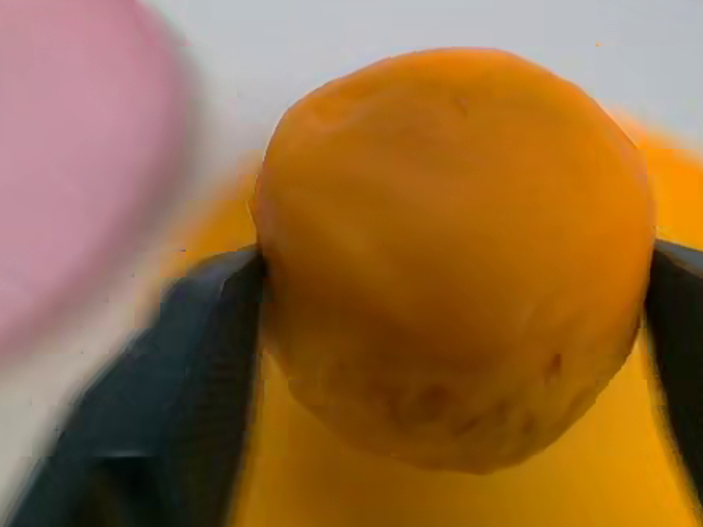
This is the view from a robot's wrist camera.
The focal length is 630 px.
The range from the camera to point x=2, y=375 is 6.7 in.
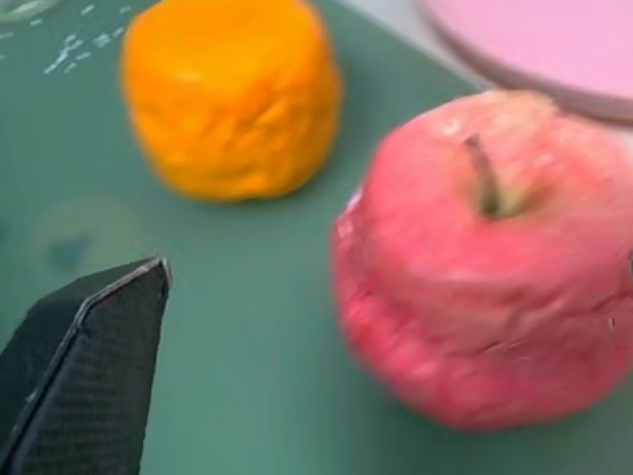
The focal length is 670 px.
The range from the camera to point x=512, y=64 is 9.8 in.
